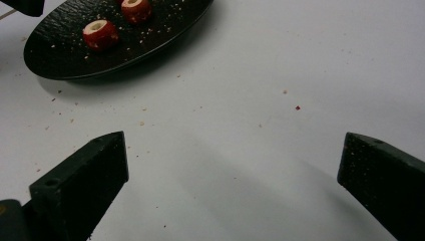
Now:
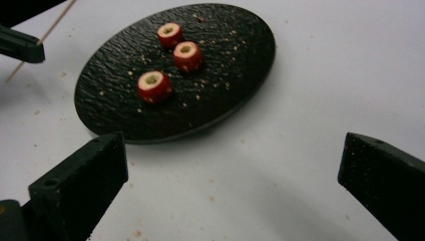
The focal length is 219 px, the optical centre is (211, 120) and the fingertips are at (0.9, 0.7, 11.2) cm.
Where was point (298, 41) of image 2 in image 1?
out of view
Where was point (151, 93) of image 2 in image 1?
[95, 38]
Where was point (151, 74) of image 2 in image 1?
[97, 22]
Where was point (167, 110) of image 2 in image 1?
[111, 55]
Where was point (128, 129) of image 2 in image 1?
[70, 70]
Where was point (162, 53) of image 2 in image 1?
[117, 11]
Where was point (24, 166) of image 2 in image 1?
out of view
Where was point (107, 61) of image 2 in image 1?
[63, 20]
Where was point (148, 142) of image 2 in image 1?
[85, 76]
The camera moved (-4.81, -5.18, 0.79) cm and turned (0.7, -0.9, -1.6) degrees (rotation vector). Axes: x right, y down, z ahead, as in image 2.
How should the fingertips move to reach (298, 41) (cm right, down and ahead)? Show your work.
Same point in image 1: out of view, so can't triangulate
Depth ≈ 23.3 cm
Right of the camera = (x − centre x) × depth ÷ focal length = (298 − 211) × 23.3 ÷ 219 = 9.3 cm
Down from the camera = (y − centre y) × depth ÷ focal length = (41 − 120) × 23.3 ÷ 219 = -8.4 cm
Offset = (right, down, depth) − fingertips = (9.3, -8.4, 23.3) − (0.9, 0.7, 11.2) = (8.4, -9.1, 12.1) cm
Between the fingers? no
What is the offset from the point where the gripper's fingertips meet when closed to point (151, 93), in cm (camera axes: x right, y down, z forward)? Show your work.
Same point in image 1: (95, 38)
Lens distortion: small
With the camera's turn undone = (95, 38) rotated by (-0.7, 0.9, 1.6) degrees = (102, 39)
Parallax in y = 39 − 93 = -54 px
Pixels from centre = 39 − 120 = -81 px
Depth = (focal length × move down − pixels from centre × move ahead) ÷ parallax = (219 × (-5.18) − (-81) × 0.79) ÷ (-54) = (-1134.42 − (-63.99)) ÷ (-54) = -1070.43 ÷ (-54) = 19.8 cm
Right of the camera = (x − centre x) × depth ÷ focal length = (151 − 211) × 19.8 ÷ 219 = -5.4 cm
Down from the camera = (y − centre y) × depth ÷ focal length = (93 − 120) × 19.8 ÷ 219 = -2.4 cm
Offset = (right, down, depth) − fingertips = (-5.4, -2.4, 19.8) − (0.9, 0.7, 11.2) = (-6.3, -3.1, 8.6) cm
Between the fingers? no
